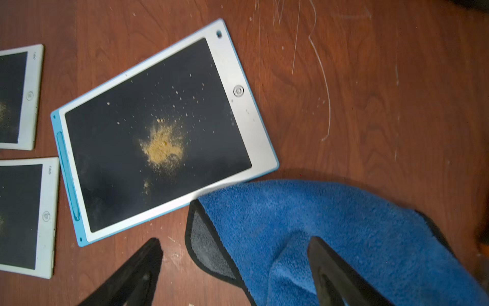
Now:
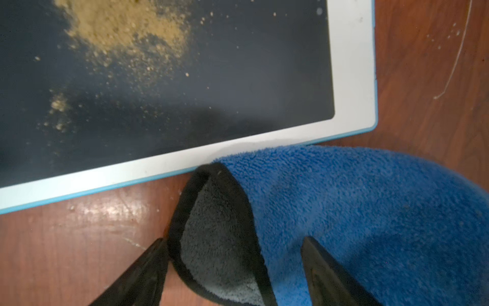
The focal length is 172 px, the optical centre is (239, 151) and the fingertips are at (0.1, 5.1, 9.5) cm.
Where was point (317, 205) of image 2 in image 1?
[248, 214]
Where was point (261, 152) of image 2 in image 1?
[214, 191]
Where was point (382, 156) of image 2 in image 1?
[274, 183]
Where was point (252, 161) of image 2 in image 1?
[210, 196]
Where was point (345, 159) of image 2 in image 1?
[253, 188]
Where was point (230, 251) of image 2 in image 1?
[211, 243]
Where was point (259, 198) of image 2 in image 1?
[215, 214]
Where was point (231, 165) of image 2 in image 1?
[202, 199]
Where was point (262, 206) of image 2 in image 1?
[218, 218]
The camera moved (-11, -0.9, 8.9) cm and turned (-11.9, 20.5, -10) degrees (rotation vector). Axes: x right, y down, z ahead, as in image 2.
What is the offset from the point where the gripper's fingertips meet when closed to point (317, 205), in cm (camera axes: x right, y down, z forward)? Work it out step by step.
Match in image 1: (248, 214)
Lens distortion: small
Without the rotation = (248, 214) rotated by (11.9, -20.5, 10) degrees = (178, 173)
Shift in x = 178 - 317 = -139 px
Pixels from centre = 178 - 239 = -61 px
Depth = (focal length * move right - pixels from centre * move ahead) / shift = (172 * (-11) - (-61) * 8.9) / (-139) = (-1892 - (-542.9)) / (-139) = -1349.1 / (-139) = 9.7 cm
Right of the camera ≈ 4.5 cm
Down from the camera ≈ 2.8 cm
Offset = (right, down, depth) - fingertips = (4.5, 2.8, 9.7) - (0.1, 5.1, 9.5) = (4.4, -2.3, 0.2) cm
Is that point where the fingertips would close? no
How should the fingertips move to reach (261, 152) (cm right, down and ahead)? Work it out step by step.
Match in image 1: (214, 191)
Lens distortion: small
Without the rotation = (214, 191) rotated by (11.9, -20.5, 10) degrees = (142, 146)
Shift in x = 142 - 261 = -119 px
Pixels from centre = 142 - 239 = -97 px
Depth = (focal length * move right - pixels from centre * move ahead) / shift = (172 * (-11) - (-97) * 8.9) / (-119) = (-1892 - (-863.3)) / (-119) = -1028.7 / (-119) = 8.6 cm
Right of the camera = (x - centre x) * depth / focal length = (261 - 239) * 8.6 / 172 = 1.1 cm
Down from the camera = (y - centre y) * depth / focal length = (152 - 151) * 8.6 / 172 = 0.0 cm
Offset = (right, down, depth) - fingertips = (1.1, 0.0, 8.6) - (0.1, 5.1, 9.5) = (1.0, -5.1, -0.9) cm
Is that point where the fingertips would close? no
